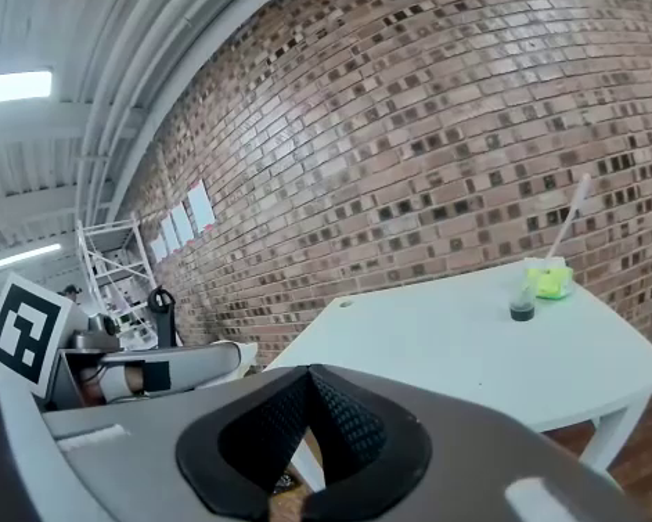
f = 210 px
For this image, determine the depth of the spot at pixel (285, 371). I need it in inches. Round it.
approx. 4 inches

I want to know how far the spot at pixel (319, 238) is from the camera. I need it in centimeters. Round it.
approx. 88 centimeters

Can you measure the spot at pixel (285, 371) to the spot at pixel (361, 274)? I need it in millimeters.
approx. 763 millimeters

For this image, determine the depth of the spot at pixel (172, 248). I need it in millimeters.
approx. 1459 millimeters

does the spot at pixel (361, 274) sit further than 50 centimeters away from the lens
yep

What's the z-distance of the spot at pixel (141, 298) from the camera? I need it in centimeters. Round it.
approx. 208 centimeters

